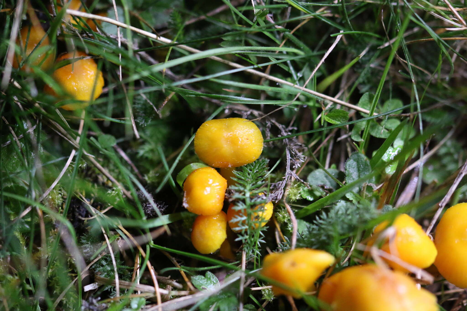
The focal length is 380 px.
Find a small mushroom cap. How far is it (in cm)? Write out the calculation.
Position in the image: (295, 269)
Endpoints: (263, 274), (334, 259)
Size in the image = sqrt((334 - 263)**2 + (274 - 259)**2) = 73 px
Physical size ~ 1.8 cm
Distance = focal length * physical size / size in the image = 380 * 1.8 / 73 = 9.4 cm
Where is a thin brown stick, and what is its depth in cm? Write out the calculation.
Position in the image: (149, 265)
Endpoints: (119, 224), (161, 302)
Size in the image = sqrt((161 - 119)**2 + (302 - 224)**2) = 89 px
Physical size ~ 2.7 cm
Distance = focal length * physical size / size in the image = 380 * 2.7 / 89 = 11.5 cm
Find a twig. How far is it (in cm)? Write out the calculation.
Position in the image: (216, 57)
Endpoints: (68, 8), (367, 111)
Size in the image = sqrt((367 - 68)**2 + (111 - 8)**2) = 316 px
Physical size ~ 10.7 cm
Distance = focal length * physical size / size in the image = 380 * 10.7 / 316 = 12.9 cm
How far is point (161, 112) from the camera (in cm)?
14.3
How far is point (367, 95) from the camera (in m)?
0.14
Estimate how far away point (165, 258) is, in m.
0.13
